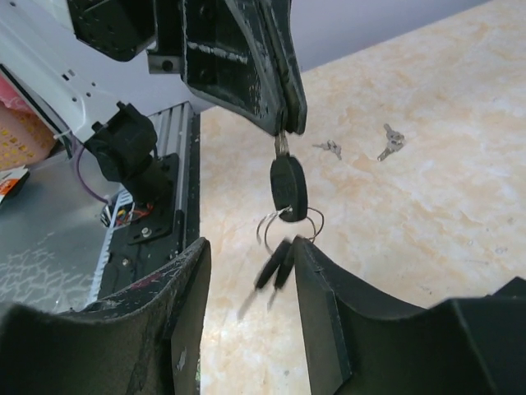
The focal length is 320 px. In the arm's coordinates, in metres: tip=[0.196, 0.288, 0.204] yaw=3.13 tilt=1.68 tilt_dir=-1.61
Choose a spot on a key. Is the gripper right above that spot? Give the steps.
Key: at (288, 176)
Going straight down, the gripper lands at: (321, 378)
Error right in the image ≈ 0.023 m, ignoring height (the point only appears left of the landing spot because of the viewpoint)
Error up in the image ≈ 0.006 m
Image right, in the arm's axes = (cos(yaw), sin(yaw)) = (cos(3.13), sin(3.13)) = (-1.000, 0.012)
Image up, in the arm's axes = (-sin(yaw), cos(yaw)) = (-0.012, -1.000)
Move = error right · image right + error up · image up = 0.023 · (-1.000, 0.012) + 0.006 · (-0.012, -1.000) = (-0.023, -0.006) m
New position = tip + move = (0.196, 0.288) + (-0.023, -0.006) = (0.173, 0.282) m
Length of the move = √((-0.023)² + (-0.006)²) = 0.024 m
Lined up (within 0.02 m)? 0.024 ≥ 0.02, so no
